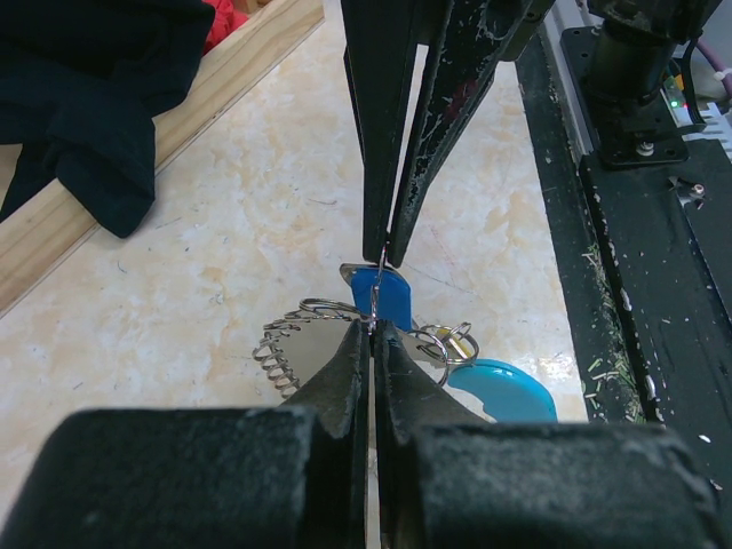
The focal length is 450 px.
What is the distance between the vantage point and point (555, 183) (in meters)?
0.40

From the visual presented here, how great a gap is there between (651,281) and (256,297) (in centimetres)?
29.6

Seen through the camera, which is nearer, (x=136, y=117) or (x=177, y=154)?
(x=136, y=117)

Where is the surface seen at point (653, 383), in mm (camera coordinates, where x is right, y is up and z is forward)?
(183, -71, 288)

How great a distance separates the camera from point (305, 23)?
518 mm

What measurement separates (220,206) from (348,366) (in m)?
0.34

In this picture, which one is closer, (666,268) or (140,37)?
(666,268)

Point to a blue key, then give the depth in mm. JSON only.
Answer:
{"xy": [389, 295], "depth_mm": 163}

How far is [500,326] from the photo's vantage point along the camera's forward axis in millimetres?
320

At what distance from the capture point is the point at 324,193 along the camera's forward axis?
0.40 meters

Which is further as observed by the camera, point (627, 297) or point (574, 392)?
point (627, 297)

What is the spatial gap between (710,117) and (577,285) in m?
0.21

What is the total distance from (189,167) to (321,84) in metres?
0.17

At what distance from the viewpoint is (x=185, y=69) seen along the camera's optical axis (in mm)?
412

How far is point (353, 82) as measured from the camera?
11.0 centimetres

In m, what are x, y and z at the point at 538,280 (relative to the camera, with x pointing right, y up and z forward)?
(0.125, -0.004, 0.336)

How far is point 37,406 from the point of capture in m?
0.32

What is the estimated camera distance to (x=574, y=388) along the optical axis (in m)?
0.29
